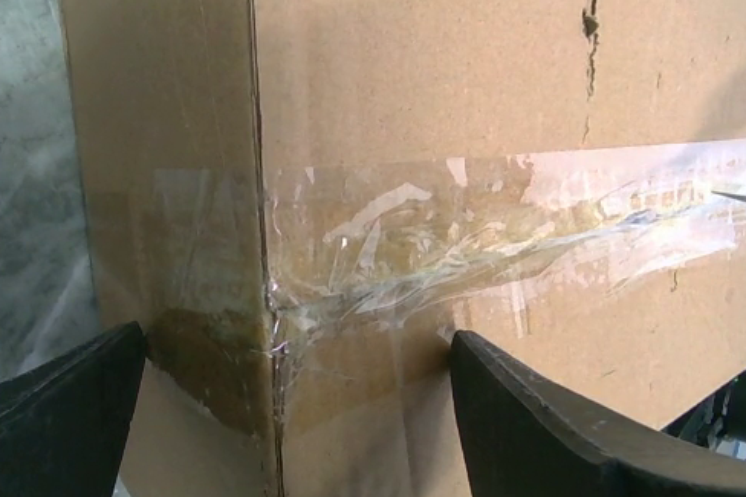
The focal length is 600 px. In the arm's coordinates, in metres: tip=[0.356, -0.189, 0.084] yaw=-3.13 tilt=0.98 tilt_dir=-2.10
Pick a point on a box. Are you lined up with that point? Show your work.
Box: at (378, 124)
Going straight down, the gripper lands at: (293, 340)
Gap right in the image: about 0.000 m
Gap up in the image: about 0.049 m
Image right, in the arm's axes = (cos(yaw), sin(yaw)) = (cos(-3.13), sin(-3.13)) = (-1.000, -0.012)
Image up, in the arm's axes = (-sin(yaw), cos(yaw)) = (0.012, -1.000)
Move = gap right * image right + gap up * image up = 0.000 * (-1.000, -0.012) + 0.049 * (0.012, -1.000) = (0.001, -0.049) m
Goal = tip + move = (0.356, -0.189) + (0.001, -0.049) = (0.357, -0.238) m
Length of the move = sqrt(0.001^2 + (-0.049)^2) = 0.049 m
Lined up (within 0.02 m)? 0.049 >= 0.02, so no
